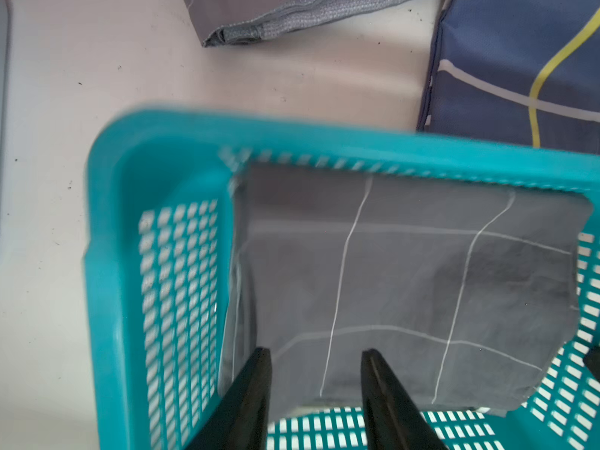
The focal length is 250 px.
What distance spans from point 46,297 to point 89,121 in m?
0.14

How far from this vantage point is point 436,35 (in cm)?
20.8

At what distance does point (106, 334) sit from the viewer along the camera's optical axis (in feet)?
0.39

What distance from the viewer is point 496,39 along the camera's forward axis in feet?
0.64

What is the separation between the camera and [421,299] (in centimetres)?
17.4

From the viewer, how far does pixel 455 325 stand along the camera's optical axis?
0.594ft

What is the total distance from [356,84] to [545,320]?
227mm

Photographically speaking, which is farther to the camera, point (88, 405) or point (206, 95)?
point (88, 405)

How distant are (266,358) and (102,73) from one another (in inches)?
9.11

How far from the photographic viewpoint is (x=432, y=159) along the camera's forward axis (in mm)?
114

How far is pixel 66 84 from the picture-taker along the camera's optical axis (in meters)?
0.20

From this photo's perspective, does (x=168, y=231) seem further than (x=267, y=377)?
Yes

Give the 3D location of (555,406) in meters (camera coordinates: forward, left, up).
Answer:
(0.200, -0.215, -0.143)

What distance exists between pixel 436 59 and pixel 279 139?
18.7 centimetres

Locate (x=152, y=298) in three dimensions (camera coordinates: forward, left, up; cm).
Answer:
(13.9, 7.8, -3.6)

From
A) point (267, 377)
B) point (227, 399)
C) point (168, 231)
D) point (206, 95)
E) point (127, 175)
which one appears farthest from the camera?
point (206, 95)

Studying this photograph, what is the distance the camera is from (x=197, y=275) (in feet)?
0.58

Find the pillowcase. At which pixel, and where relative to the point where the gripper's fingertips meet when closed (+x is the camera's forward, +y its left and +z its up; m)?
(402,280), offset (0.072, -0.065, 0.014)
